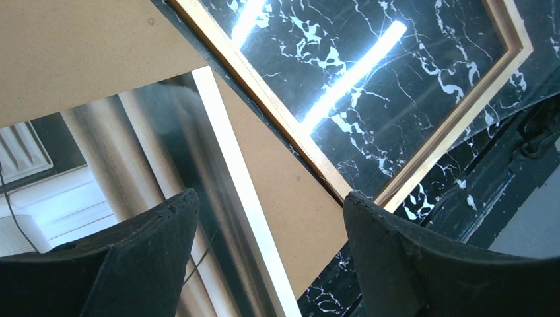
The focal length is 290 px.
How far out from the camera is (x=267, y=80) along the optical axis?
28.3cm

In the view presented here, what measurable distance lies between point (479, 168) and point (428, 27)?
21.0cm

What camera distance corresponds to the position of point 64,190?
9.17 inches

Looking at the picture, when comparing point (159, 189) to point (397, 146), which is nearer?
point (159, 189)

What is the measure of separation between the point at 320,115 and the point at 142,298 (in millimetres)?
254

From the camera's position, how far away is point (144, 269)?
0.290ft

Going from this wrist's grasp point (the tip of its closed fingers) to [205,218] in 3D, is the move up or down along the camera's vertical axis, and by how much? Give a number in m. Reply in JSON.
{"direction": "down", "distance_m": 0.038}

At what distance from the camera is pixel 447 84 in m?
0.361

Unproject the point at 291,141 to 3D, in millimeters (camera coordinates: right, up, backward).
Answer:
(17, 20, -295)

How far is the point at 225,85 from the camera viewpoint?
26.4 cm

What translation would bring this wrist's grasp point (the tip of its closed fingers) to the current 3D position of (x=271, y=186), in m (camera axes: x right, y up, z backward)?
(-0.001, -0.008, -0.144)

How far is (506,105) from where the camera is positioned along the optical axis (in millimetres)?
402

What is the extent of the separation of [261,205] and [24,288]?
9.65 inches

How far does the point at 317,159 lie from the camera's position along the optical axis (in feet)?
0.951

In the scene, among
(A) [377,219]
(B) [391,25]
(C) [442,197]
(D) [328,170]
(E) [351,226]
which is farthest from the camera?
(C) [442,197]

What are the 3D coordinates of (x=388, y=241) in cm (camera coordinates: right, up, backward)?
(3.7, -2.6, -9.2)

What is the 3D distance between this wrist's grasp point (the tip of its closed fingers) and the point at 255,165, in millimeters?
137

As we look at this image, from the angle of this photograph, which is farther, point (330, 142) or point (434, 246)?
point (330, 142)

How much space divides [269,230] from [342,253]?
0.333 ft

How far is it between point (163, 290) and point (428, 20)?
39.1cm

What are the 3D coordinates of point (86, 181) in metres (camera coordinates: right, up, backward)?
(-0.158, -0.017, -0.238)

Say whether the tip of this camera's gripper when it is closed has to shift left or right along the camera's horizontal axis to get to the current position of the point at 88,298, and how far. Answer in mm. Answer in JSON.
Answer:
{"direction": "left", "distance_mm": 39}

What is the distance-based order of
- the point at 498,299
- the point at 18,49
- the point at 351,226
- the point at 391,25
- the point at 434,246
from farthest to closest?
the point at 391,25 > the point at 18,49 > the point at 351,226 > the point at 434,246 > the point at 498,299

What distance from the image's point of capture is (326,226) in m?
0.321

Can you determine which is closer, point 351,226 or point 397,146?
point 351,226

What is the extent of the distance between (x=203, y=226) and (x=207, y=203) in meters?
0.024

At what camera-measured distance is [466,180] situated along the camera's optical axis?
15.52 inches
